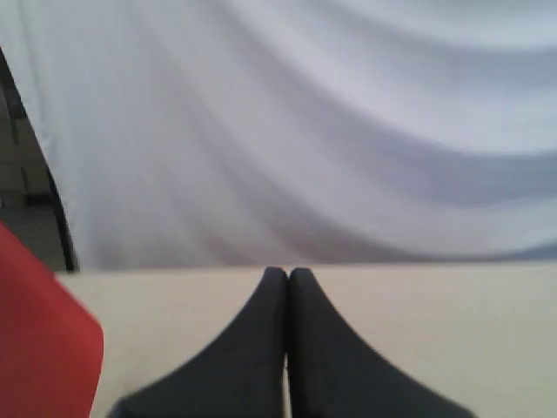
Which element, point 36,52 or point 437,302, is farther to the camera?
point 36,52

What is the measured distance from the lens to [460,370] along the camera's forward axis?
447 millimetres

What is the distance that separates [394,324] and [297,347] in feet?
1.58

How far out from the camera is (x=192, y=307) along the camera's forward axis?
23.68 inches

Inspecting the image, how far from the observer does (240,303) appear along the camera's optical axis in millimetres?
601

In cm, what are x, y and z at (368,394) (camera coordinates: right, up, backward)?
(1.3, -2.8, -6.0)

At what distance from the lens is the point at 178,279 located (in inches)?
26.92

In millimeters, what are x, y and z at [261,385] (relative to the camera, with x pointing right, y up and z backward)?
(-2, -28, -62)

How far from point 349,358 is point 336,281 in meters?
0.58

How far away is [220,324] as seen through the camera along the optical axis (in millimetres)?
557

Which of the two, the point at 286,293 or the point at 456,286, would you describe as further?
the point at 456,286

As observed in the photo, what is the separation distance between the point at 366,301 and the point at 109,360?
12.98 inches

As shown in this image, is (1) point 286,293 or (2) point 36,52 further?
(2) point 36,52

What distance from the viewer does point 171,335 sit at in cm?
54.4

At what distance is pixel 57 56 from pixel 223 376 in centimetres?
89.8

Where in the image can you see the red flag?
(39, 344)

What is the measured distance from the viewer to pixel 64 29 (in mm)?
795

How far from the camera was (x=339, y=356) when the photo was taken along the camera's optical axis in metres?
0.07
